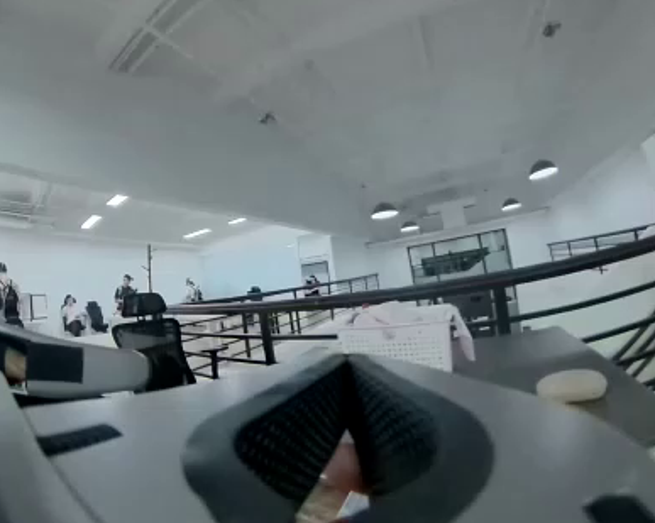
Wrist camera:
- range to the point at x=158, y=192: 255.1 centimeters.
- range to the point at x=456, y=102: 323.6 centimeters.
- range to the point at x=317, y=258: 618.2 centimeters.
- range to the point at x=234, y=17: 181.0 centimeters.
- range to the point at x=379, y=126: 380.6 centimeters.
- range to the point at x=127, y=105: 208.3 centimeters.
